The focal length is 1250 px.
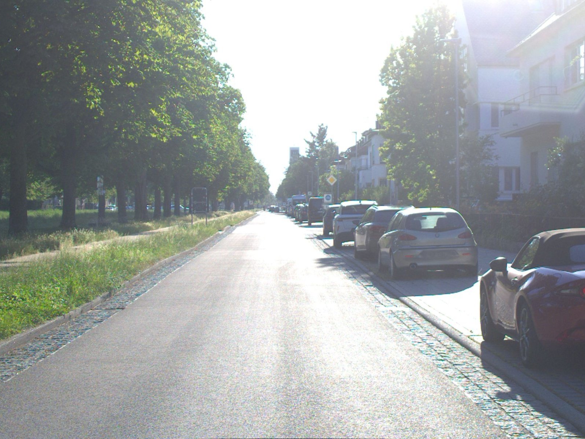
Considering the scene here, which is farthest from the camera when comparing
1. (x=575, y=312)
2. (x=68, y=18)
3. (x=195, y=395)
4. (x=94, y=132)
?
(x=94, y=132)

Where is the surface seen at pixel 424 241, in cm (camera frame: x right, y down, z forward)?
(257, 43, 2449)

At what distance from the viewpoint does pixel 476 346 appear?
13.5m

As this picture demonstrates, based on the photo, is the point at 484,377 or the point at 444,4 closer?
the point at 484,377

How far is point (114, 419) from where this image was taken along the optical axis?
8896mm

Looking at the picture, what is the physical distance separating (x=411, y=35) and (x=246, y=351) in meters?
46.0

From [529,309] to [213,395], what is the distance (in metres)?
3.29

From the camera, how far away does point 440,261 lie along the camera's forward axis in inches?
962

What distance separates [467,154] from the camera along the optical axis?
52.1 metres

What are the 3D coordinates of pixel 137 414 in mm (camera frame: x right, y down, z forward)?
(-1131, 1411, 9124)

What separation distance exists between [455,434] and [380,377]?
2.61m

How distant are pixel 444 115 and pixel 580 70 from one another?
16987 mm

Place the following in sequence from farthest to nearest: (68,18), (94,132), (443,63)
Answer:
1. (443,63)
2. (94,132)
3. (68,18)

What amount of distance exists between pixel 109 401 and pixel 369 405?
2020 millimetres

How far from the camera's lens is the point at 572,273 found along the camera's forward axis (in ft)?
36.5

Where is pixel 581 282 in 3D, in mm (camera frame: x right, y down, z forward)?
(2476, 541, 10735)

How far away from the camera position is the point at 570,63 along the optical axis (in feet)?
133

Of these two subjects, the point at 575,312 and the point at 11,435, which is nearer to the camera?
the point at 11,435

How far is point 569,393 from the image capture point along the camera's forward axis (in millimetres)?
10043

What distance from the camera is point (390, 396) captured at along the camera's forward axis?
997 cm

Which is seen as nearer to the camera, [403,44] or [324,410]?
[324,410]

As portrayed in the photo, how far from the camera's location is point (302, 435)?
8.22 m

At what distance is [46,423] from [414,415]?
2637mm
